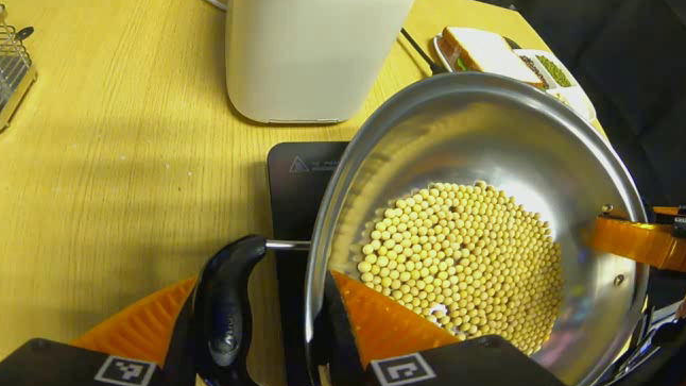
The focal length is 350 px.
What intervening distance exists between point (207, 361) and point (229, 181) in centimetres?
18.6

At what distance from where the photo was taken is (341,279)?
145 mm

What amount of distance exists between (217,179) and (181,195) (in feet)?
0.11

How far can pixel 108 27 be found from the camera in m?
0.28

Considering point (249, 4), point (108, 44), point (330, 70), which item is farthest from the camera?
point (108, 44)

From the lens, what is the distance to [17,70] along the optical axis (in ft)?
0.63

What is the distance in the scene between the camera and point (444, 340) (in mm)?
98

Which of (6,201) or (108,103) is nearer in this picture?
(6,201)

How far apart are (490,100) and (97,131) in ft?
1.04

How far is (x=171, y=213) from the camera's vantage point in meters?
0.23

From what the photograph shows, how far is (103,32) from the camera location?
27.2 centimetres

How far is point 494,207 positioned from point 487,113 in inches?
3.29

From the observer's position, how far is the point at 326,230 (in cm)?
13.2

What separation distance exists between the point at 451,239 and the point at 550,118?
0.13 meters

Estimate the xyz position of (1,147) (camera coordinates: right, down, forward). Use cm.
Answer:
(-30.5, -2.7, 19.1)

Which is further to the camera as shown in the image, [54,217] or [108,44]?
[108,44]

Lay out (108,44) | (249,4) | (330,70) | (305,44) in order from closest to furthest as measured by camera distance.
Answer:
1. (249,4)
2. (305,44)
3. (330,70)
4. (108,44)

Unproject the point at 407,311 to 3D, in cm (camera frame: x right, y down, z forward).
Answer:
(2.6, 5.1, 12.1)

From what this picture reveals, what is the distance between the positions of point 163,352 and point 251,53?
203mm

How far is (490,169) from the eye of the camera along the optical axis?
0.25m

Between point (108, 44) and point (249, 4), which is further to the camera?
point (108, 44)

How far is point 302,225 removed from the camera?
224mm

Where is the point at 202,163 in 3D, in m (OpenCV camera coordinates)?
(-0.114, -0.025, 0.258)
